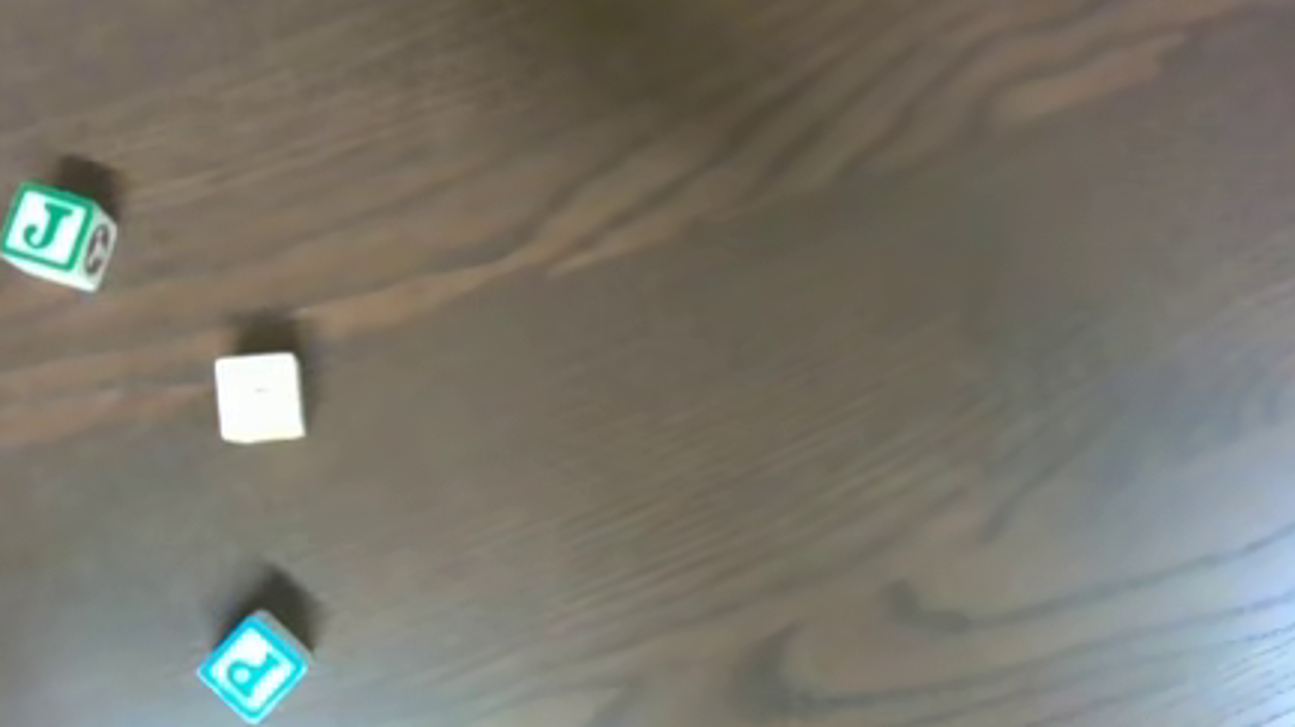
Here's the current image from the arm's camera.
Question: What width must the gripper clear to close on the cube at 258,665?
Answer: 0.034 m

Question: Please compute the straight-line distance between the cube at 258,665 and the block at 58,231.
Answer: 0.181 m

